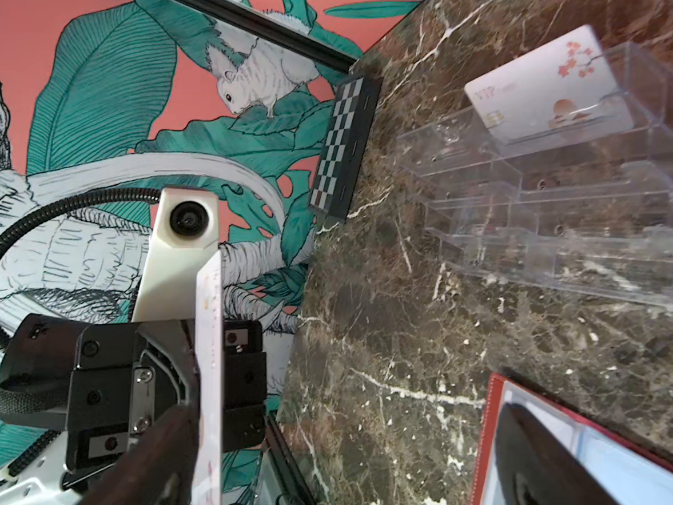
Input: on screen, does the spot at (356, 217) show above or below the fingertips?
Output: The spot at (356, 217) appears above the fingertips in the 2D image.
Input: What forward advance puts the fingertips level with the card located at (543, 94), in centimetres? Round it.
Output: 16 centimetres ahead.
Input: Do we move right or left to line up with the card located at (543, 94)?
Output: I'd say right.
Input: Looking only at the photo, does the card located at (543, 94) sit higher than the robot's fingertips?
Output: Yes.
